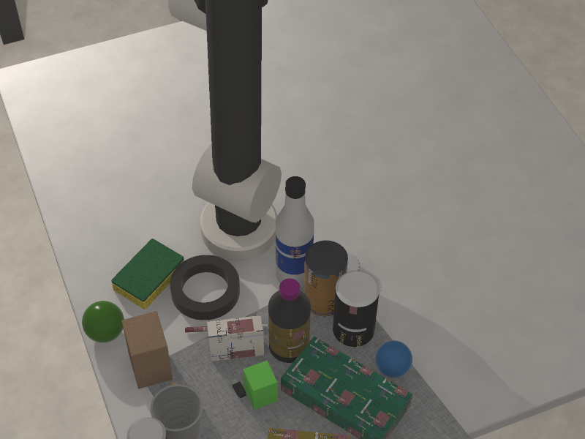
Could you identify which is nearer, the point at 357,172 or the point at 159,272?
the point at 159,272

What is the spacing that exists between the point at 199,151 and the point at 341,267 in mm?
438

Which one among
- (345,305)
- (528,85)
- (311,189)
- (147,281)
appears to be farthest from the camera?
(528,85)

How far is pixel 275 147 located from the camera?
1982mm

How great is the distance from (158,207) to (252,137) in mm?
319

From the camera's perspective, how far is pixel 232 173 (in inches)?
66.61

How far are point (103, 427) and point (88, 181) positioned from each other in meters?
0.722

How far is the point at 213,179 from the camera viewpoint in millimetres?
1722

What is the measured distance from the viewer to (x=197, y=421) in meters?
1.523

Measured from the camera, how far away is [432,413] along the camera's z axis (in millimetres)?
1650

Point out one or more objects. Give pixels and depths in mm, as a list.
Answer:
- block (260, 385): 1613 mm
- cup (178, 411): 1601 mm

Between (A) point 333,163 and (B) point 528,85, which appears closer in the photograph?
(A) point 333,163

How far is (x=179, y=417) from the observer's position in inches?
63.44

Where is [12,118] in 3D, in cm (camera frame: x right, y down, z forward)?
(-51.6, -18.7, 202.2)

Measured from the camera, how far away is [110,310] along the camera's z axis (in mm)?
1689

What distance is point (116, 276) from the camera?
1.768m

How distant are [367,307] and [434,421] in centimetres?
19.9

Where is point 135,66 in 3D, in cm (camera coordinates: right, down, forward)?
(-30.2, -29.3, 210.8)
